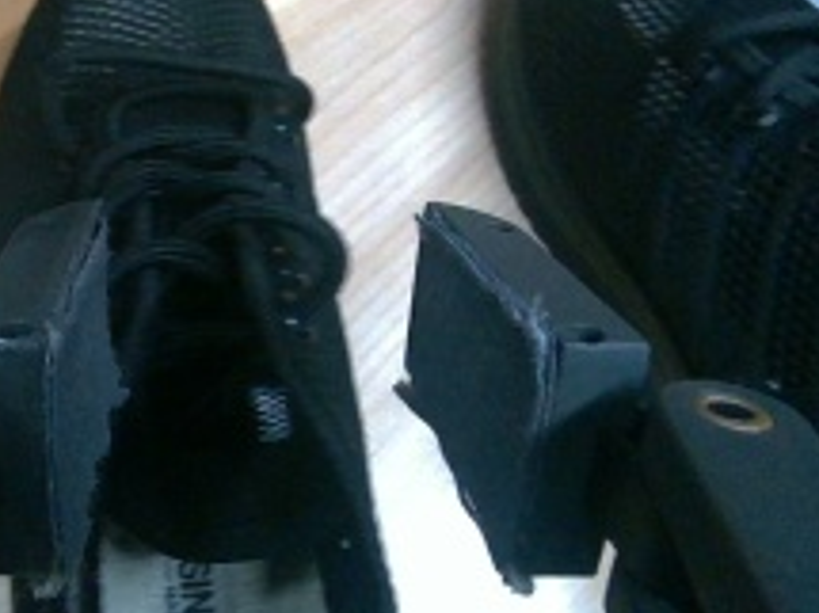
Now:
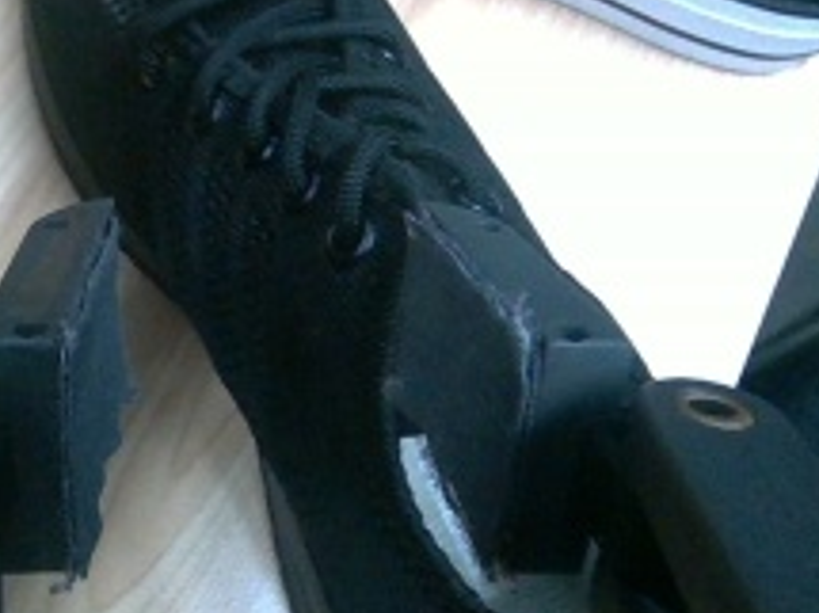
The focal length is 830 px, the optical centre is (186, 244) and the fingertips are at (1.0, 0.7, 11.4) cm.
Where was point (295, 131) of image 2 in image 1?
out of view
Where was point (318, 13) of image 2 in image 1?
out of view
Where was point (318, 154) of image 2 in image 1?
out of view
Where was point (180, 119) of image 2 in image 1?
[719, 118]
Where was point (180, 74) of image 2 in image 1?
[728, 81]
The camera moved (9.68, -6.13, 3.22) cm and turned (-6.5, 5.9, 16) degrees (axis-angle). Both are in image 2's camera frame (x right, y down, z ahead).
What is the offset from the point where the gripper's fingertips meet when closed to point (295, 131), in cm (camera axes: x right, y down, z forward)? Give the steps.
Match in image 1: out of view, so can't triangulate
Depth by eye ≈ 15.6 cm
Right of the camera = (x − centre x) × depth ÷ focal length = (295 − 186) × 15.6 ÷ 830 = 2.0 cm
Down from the camera = (y − centre y) × depth ÷ focal length = (131 − 244) × 15.6 ÷ 830 = -2.1 cm
Offset = (right, down, depth) − fingertips = (2.0, -2.1, 15.6) − (1.0, 0.7, 11.4) = (1.0, -2.8, 4.2) cm
Would the fingertips close on that exact spot? no
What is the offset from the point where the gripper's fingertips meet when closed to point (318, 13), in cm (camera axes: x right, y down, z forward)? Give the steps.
Match in image 1: out of view, so can't triangulate
Depth by eye ≈ 18.8 cm
Right of the camera = (x − centre x) × depth ÷ focal length = (318 − 186) × 18.8 ÷ 830 = 3.0 cm
Down from the camera = (y − centre y) × depth ÷ focal length = (13 − 244) × 18.8 ÷ 830 = -5.2 cm
Offset = (right, down, depth) − fingertips = (3.0, -5.2, 18.8) − (1.0, 0.7, 11.4) = (2.0, -5.9, 7.4) cm
Would the fingertips close on that exact spot? no
